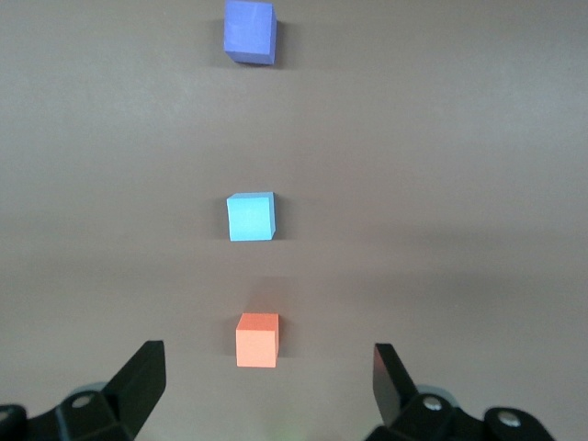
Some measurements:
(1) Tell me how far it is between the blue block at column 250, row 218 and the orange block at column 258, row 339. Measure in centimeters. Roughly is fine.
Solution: about 19cm
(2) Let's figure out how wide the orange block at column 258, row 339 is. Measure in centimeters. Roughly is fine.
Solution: about 6cm
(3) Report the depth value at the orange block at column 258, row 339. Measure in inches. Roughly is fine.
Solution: about 21in
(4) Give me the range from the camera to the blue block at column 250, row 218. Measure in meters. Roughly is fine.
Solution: about 0.49m
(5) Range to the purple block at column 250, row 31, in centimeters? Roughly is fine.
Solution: about 45cm
